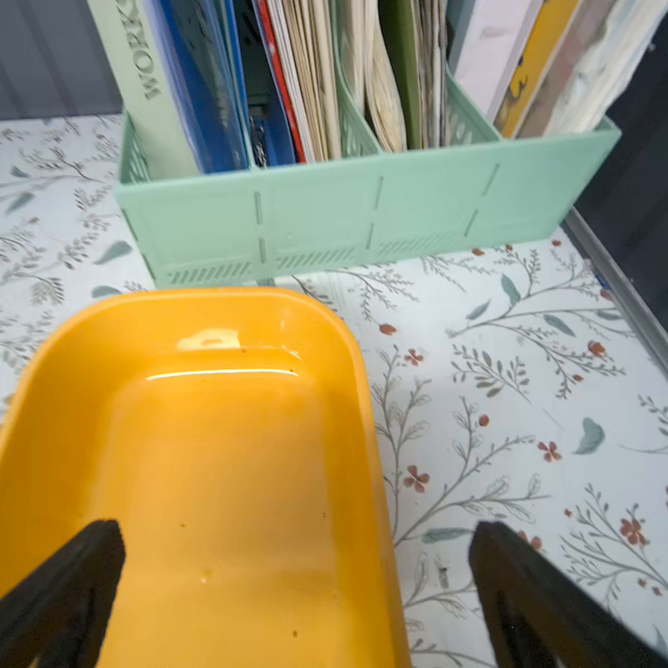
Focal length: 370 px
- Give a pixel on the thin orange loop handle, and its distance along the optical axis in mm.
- I can't find the thin orange loop handle in this picture.
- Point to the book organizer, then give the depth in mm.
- (359, 220), 269mm
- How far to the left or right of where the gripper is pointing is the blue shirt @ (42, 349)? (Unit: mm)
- This photo doesn't show any blue shirt.
